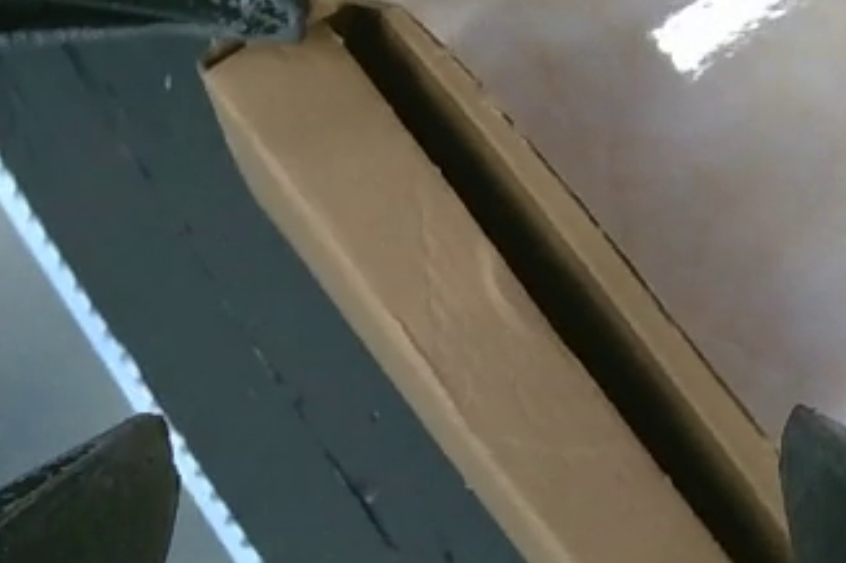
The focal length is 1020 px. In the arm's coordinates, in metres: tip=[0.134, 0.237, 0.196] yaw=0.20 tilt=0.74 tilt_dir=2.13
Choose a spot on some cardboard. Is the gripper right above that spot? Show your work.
Cardboard: at (538, 359)
Spot straight below the gripper: (597, 320)
Gap right in the image ≈ -0.012 m
Gap up in the image ≈ -0.008 m
Image right, in the arm's axes = (cos(yaw), sin(yaw)) = (cos(0.20), sin(0.20)) = (0.980, 0.199)
Image up, in the arm's axes = (-sin(yaw), cos(yaw)) = (-0.199, 0.980)
Move = gap right × image right + gap up × image up = -0.012 × (0.980, 0.199) + (-0.008) × (-0.199, 0.980) = (-0.010, -0.010) m
New position = tip + move = (0.134, 0.237) + (-0.010, -0.010) = (0.124, 0.227) m
Length of the move = √((-0.010)² + (-0.010)²) = 0.014 m
Lined up (within 0.02 m)? 0.014 < 0.02, so yes
